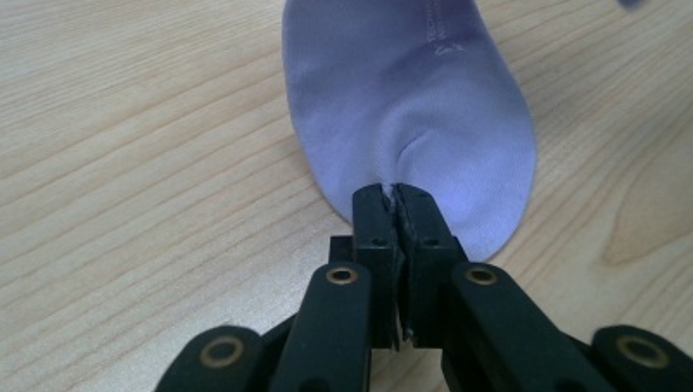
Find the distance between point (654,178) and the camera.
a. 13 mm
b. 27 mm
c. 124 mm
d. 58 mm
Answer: c
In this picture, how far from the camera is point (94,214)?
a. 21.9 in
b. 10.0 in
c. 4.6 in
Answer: c
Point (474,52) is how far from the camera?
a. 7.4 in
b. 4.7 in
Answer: b
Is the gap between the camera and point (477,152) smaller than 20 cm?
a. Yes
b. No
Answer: a
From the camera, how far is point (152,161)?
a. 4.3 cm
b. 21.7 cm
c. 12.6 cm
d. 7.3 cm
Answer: c
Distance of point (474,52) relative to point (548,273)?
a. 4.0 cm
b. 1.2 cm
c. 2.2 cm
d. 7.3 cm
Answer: d
